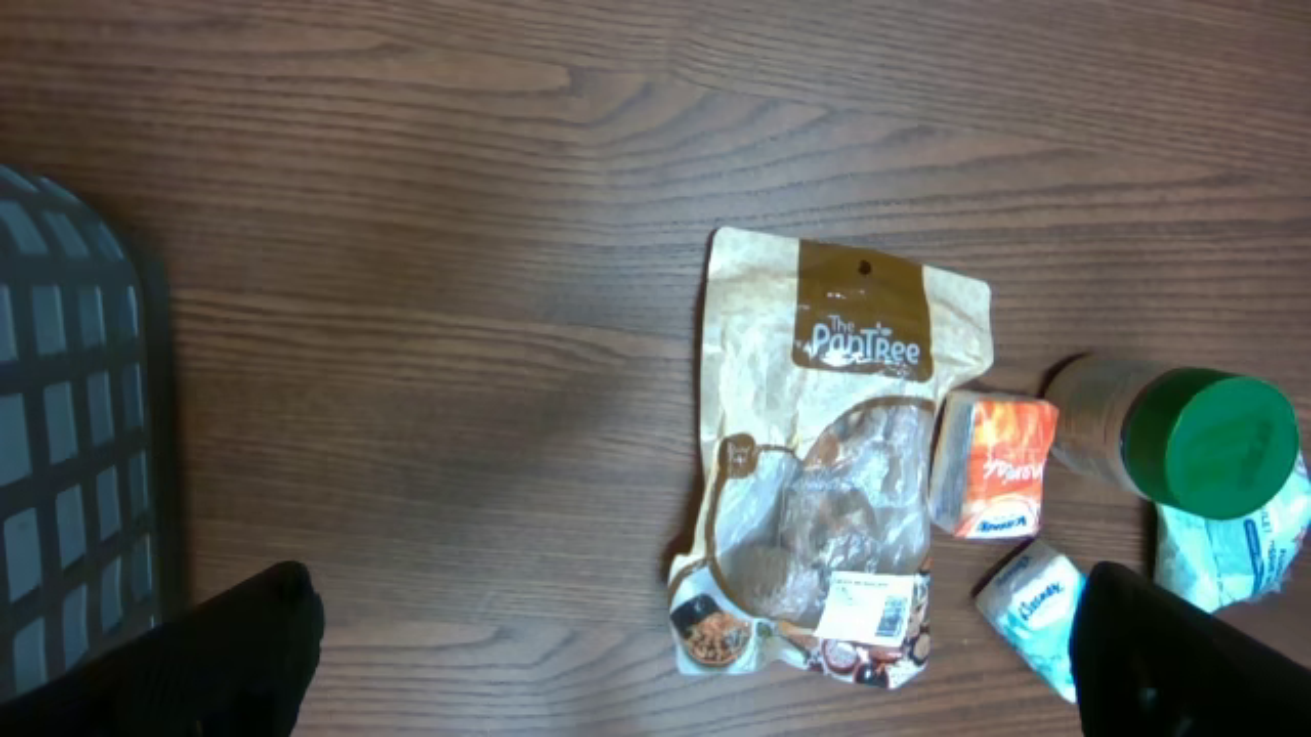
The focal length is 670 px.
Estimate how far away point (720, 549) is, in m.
0.34
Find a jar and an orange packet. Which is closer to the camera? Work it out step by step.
Jar: pixel (1172, 430), depth ≈ 28.6 cm
Orange packet: pixel (998, 428), depth ≈ 33.3 cm
Comparison: 28.6 < 33.3
Closer to the camera: jar
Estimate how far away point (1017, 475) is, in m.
0.34
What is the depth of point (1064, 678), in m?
0.36
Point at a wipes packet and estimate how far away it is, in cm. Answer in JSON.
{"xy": [1027, 602], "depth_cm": 35.6}
